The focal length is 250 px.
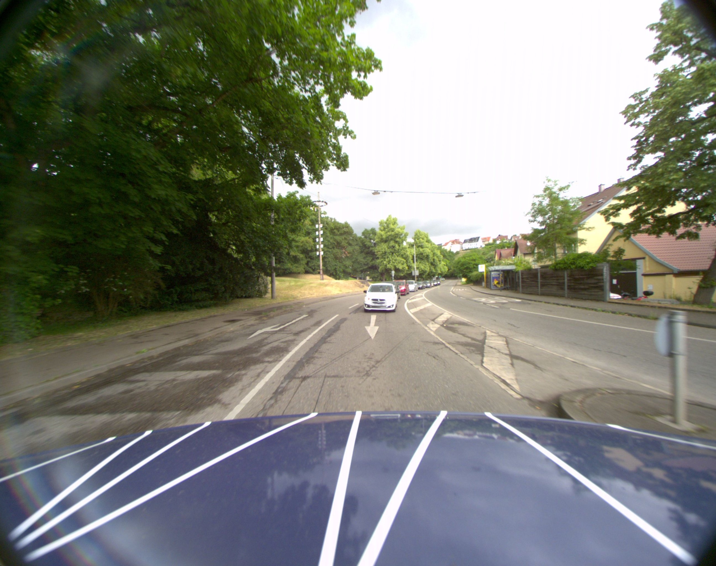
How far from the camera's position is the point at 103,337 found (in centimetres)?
769

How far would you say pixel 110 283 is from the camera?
29.7 feet

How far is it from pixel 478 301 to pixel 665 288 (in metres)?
15.6

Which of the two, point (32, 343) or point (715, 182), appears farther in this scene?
point (715, 182)

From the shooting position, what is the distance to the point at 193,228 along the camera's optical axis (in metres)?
12.0

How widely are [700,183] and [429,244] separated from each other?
5901cm

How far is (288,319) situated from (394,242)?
4347 cm

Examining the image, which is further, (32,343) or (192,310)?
(192,310)

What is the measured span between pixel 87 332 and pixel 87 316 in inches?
145

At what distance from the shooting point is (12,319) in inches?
261

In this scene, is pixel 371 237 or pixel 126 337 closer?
pixel 126 337

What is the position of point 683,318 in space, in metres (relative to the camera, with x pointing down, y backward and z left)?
(1.13, -8.63, -11.12)

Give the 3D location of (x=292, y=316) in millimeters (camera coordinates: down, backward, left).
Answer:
(1519, -12686, 3360)

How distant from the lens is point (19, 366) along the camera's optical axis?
5139mm

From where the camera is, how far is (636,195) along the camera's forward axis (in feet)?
39.0

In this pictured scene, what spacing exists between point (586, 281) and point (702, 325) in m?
7.43

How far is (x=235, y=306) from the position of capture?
15.5 meters

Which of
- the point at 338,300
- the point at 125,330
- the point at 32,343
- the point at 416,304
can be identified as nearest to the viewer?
the point at 32,343

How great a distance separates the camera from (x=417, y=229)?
68752 millimetres

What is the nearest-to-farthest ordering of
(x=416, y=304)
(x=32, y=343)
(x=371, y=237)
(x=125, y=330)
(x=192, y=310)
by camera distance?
(x=32, y=343) < (x=125, y=330) < (x=192, y=310) < (x=416, y=304) < (x=371, y=237)

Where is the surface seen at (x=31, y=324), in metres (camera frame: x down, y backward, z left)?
(1.07, -7.01, 9.15)

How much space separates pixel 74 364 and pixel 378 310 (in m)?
9.97

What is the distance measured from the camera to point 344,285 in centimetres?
3527
